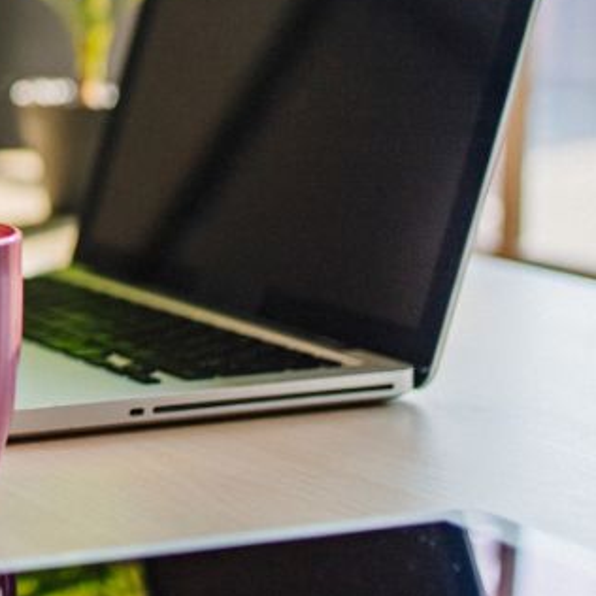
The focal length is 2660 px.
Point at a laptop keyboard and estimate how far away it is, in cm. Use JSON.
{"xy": [142, 336], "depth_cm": 118.0}
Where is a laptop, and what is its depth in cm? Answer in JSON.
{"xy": [285, 172], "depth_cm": 124.8}
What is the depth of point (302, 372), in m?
1.114
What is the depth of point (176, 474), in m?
1.017
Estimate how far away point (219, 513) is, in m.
0.971
